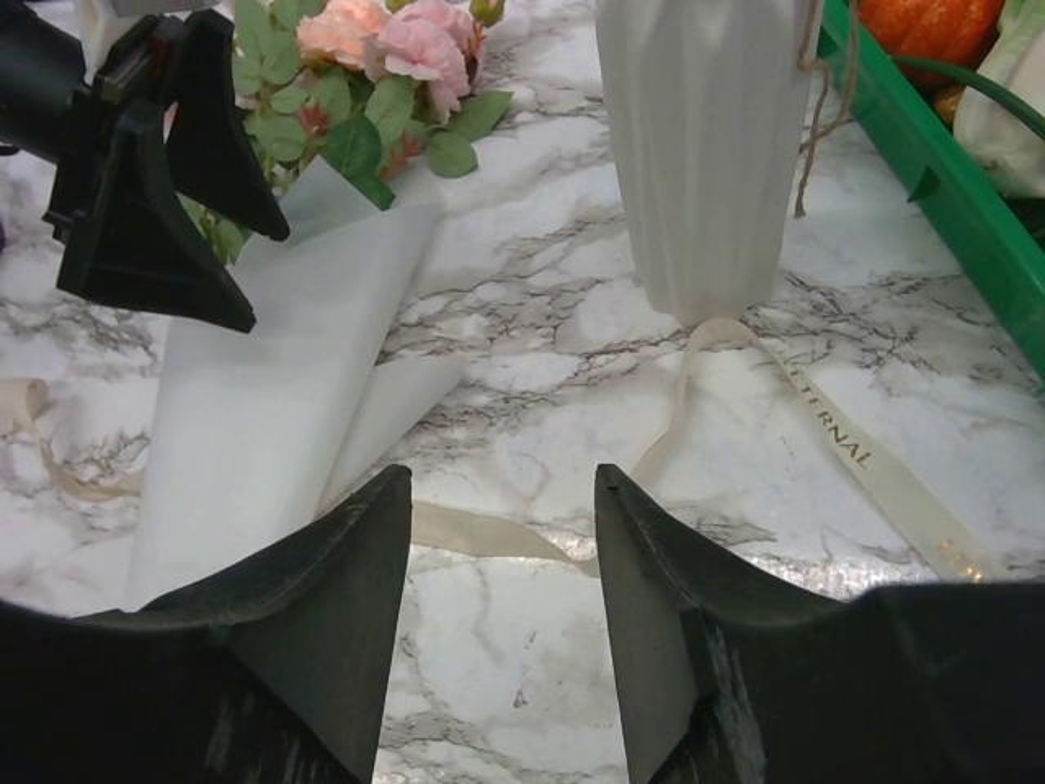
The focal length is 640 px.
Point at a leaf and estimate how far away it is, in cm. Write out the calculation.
Position in the image: (451, 154)
Edge pixels: (429, 165), (470, 144)
Size in the image = sqrt((470 - 429)**2 + (165 - 144)**2) = 46 px
Actual size ~ 3.4 cm
Depth = focal length * actual size / size in the image = 640 * 3.4 / 46 = 47.3 cm
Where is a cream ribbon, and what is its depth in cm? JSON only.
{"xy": [908, 505], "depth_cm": 31.3}
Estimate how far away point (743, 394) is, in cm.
35.5
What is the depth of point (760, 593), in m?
0.074
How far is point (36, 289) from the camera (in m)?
0.543
